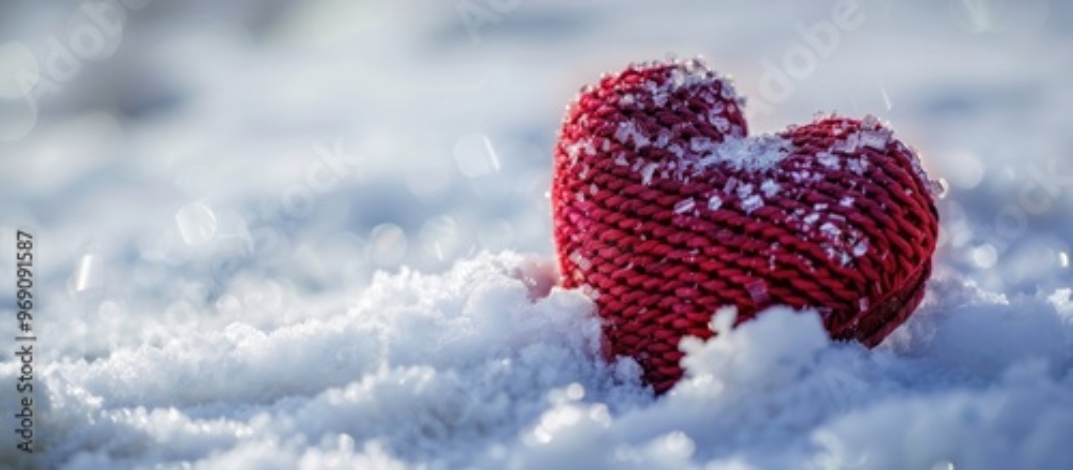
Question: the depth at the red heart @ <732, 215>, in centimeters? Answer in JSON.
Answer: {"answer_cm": 41.8}

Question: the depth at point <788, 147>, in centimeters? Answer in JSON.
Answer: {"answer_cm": 43.3}

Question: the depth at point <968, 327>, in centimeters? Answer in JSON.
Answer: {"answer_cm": 42.3}

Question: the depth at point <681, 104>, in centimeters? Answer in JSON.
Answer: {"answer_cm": 44.4}

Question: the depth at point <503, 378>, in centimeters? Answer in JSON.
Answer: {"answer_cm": 41.2}

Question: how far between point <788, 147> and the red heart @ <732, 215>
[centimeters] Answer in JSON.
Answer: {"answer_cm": 2.5}

